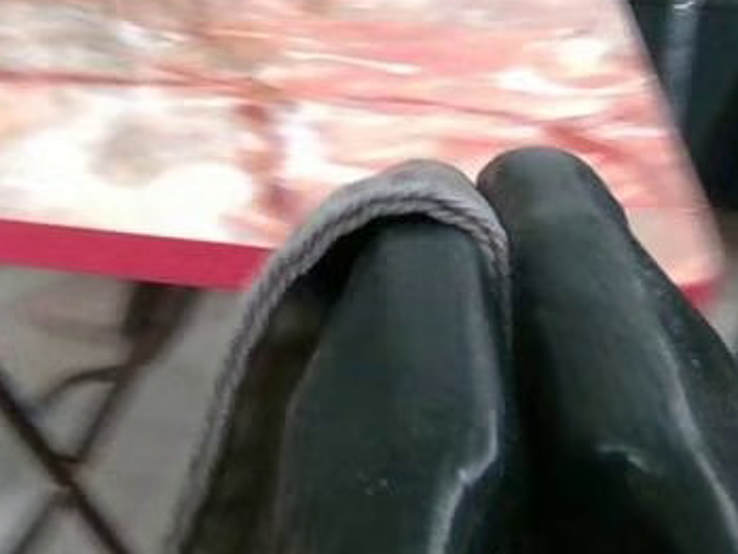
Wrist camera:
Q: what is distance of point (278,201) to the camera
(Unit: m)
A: 0.298
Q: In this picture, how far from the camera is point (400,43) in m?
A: 0.478
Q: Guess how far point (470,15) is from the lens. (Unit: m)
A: 0.549
